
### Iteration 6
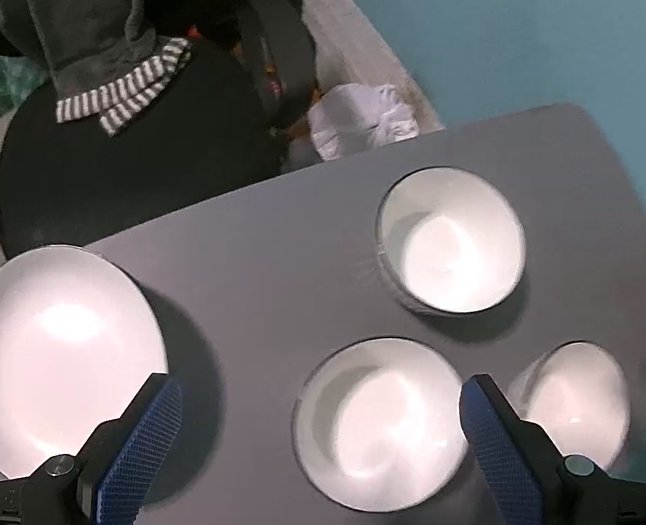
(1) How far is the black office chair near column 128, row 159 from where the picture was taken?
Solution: 572 mm
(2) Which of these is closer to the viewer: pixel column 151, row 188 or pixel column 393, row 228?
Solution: Pixel column 393, row 228
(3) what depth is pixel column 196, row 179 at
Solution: 574 mm

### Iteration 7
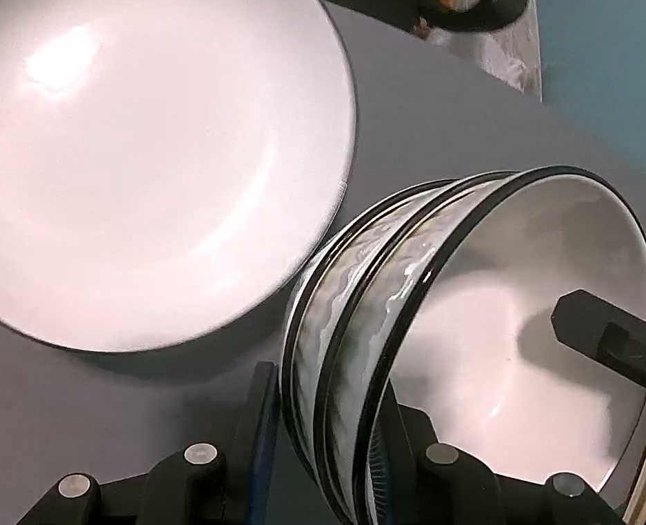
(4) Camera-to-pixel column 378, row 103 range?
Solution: 213 mm
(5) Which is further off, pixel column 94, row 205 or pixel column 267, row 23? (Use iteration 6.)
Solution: Pixel column 94, row 205
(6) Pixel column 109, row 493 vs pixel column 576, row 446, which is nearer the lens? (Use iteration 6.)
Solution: Pixel column 109, row 493
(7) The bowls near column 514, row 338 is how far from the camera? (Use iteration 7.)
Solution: 159 mm
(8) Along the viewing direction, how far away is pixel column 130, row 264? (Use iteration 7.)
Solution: 152 mm
